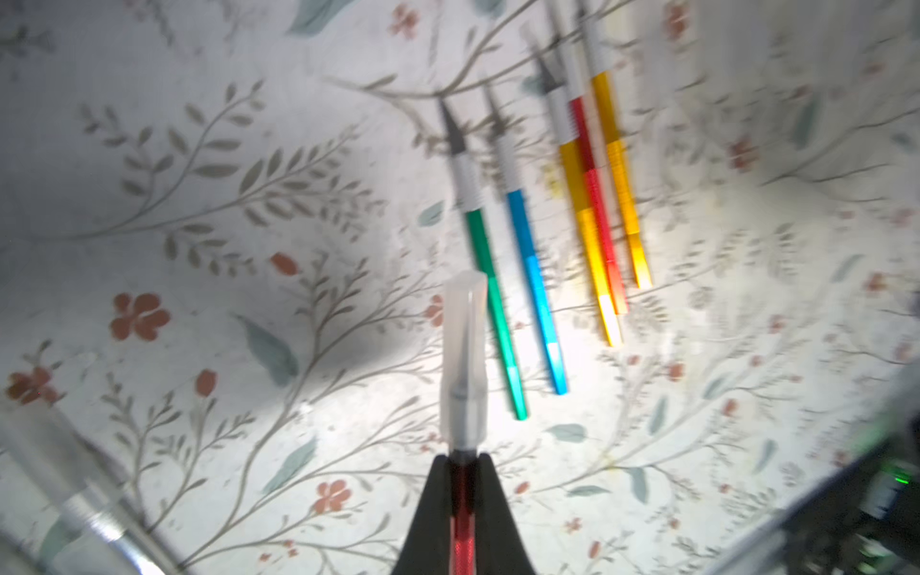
claw tip to the red carving knife at <461, 523> distance (centimeters): 1.7
